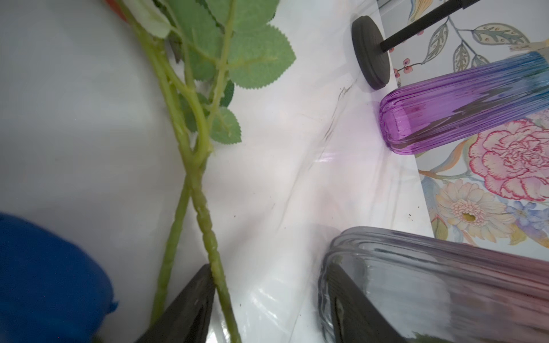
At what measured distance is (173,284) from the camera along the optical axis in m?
0.085

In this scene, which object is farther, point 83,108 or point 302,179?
point 302,179

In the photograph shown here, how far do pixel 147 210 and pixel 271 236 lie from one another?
0.074 meters

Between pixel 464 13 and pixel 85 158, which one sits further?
pixel 464 13

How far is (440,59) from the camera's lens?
0.434 m

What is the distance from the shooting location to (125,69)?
0.278 ft

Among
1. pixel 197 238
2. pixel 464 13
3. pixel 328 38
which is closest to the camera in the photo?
pixel 197 238

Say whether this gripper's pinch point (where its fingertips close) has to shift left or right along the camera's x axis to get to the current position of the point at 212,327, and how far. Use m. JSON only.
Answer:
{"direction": "left", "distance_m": 0.029}

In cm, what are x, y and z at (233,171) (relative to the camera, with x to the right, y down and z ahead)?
(-2.3, 0.2, 11.5)

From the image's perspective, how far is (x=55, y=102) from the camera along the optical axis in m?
0.069

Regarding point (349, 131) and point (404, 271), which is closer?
point (404, 271)

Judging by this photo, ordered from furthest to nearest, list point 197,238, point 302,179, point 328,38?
point 328,38 > point 302,179 > point 197,238

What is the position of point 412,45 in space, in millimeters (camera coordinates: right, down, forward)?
(340, -276, 466)

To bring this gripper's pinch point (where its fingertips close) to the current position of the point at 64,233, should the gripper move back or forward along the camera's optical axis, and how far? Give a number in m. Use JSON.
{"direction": "back", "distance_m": 0.029}

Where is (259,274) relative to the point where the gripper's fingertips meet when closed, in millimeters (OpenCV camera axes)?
(-8, 11, 22)

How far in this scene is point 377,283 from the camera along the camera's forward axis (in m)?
0.123

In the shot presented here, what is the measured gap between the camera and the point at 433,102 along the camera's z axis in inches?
10.50

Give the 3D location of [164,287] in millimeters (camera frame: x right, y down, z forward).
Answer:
(-46, 48, 82)

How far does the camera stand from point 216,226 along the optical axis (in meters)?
0.104

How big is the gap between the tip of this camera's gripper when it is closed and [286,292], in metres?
0.045

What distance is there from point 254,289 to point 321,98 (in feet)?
0.557

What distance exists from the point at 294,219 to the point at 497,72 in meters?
0.304

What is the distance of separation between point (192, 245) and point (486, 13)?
632 millimetres

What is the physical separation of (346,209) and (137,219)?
7.07 inches

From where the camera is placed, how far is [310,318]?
0.140m

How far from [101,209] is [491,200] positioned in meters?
0.647

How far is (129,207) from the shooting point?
0.079m
